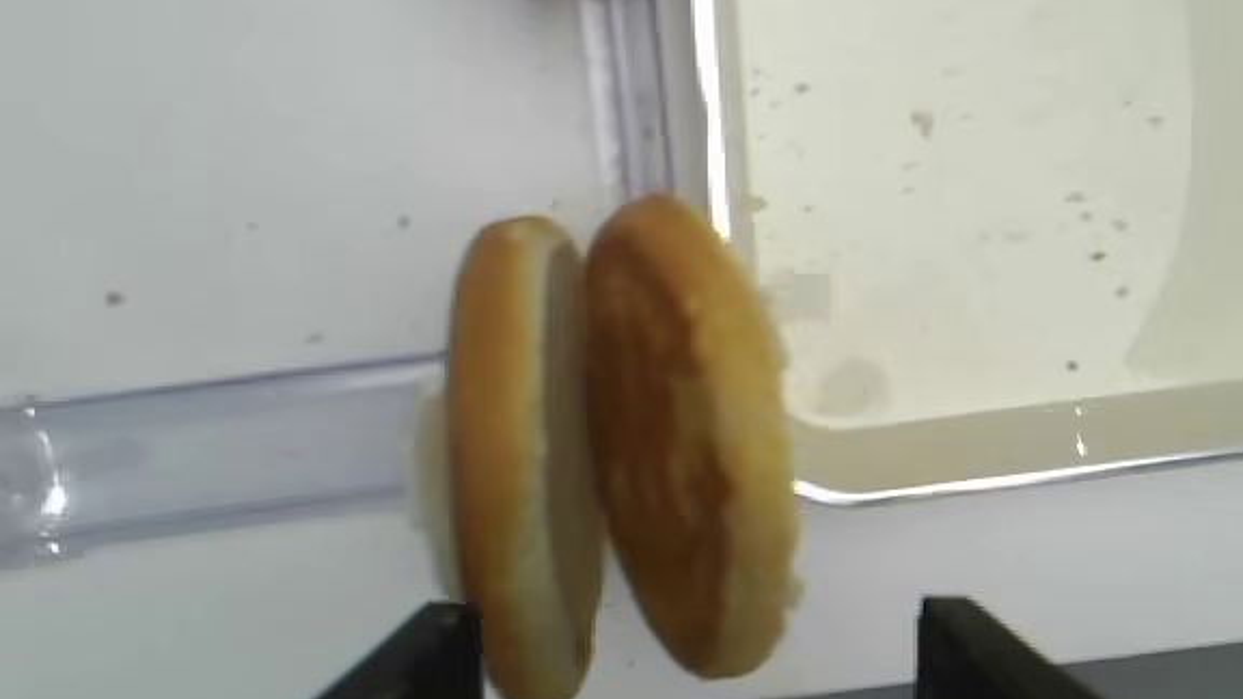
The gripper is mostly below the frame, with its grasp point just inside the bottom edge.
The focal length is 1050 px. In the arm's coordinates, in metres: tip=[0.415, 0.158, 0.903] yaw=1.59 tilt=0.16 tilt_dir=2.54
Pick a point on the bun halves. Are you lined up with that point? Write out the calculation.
Bun halves: pixel (616, 449)
Going straight down, the gripper lands at: (660, 504)
Offset right in the image ~ -0.007 m
Offset up in the image ~ 0.003 m
Image right, in the arm's axes = (cos(yaw), sin(yaw)) = (cos(1.59), sin(1.59)) = (-0.019, 1.000)
Image up, in the arm's axes = (-sin(yaw), cos(yaw)) = (-1.000, -0.019)
Move = offset right * image right + offset up * image up = -0.007 * (-0.019, 1.000) + 0.003 * (-1.000, -0.019) = (-0.003, -0.007) m
Goal = tip + move = (0.415, 0.158) + (-0.003, -0.007) = (0.412, 0.151) m
Length of the move = sqrt((-0.003)**2 + (-0.007)**2) = 0.008 m
Lined up (within 0.02 m)? 0.008 < 0.02, so yes
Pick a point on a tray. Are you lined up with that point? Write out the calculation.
Tray: pixel (972, 426)
Going straight down, the gripper lands at: (660, 504)
Offset right in the image ~ 0.078 m
Offset up in the image ~ -0.002 m
Image right, in the arm's axes = (cos(yaw), sin(yaw)) = (cos(1.59), sin(1.59)) = (-0.019, 1.000)
Image up, in the arm's axes = (-sin(yaw), cos(yaw)) = (-1.000, -0.019)
Move = offset right * image right + offset up * image up = 0.078 * (-0.019, 1.000) + (-0.002) * (-1.000, -0.019) = (0.001, 0.078) m
Goal = tip + move = (0.415, 0.158) + (0.001, 0.078) = (0.416, 0.236) m
Length of the move = sqrt(0.001**2 + 0.078**2) = 0.078 m
Lined up (within 0.02 m)? 0.078 >= 0.02, so no
